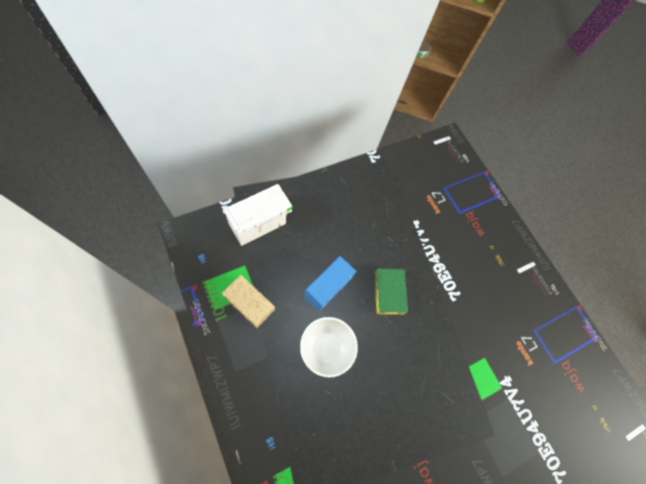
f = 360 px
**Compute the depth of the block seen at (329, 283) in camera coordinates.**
The scene depth at the block seen at (329, 283) is 726 millimetres.

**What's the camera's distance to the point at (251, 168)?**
The z-distance from the camera to the point at (251, 168) is 1234 millimetres.

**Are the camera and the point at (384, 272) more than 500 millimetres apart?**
yes

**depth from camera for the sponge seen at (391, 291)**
Looking through the camera, the sponge seen at (391, 291) is about 779 millimetres away.

